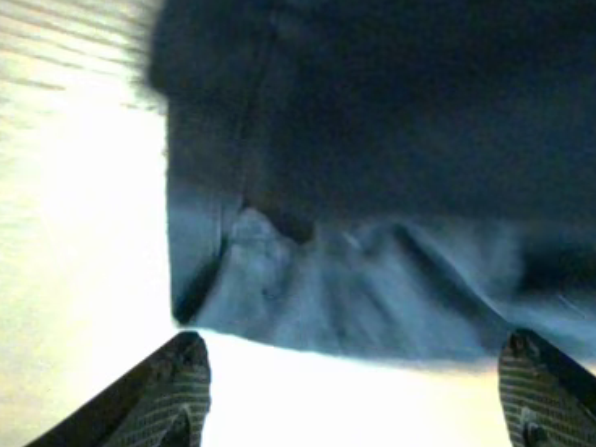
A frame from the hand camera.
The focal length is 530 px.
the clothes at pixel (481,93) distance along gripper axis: 5.3 cm
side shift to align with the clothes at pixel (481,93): 3.2 cm to the right
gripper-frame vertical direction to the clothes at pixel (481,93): up
